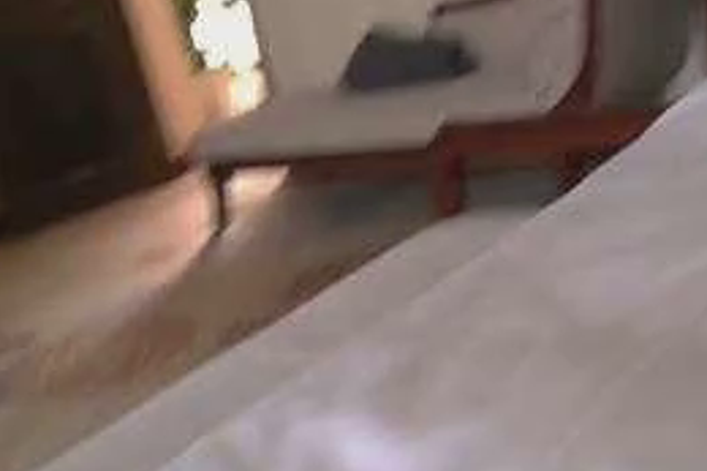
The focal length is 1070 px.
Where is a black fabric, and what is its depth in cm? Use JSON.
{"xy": [390, 55], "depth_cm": 375.0}
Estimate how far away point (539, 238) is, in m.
1.007
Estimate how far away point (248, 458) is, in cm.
66.7
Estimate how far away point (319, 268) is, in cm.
327.2
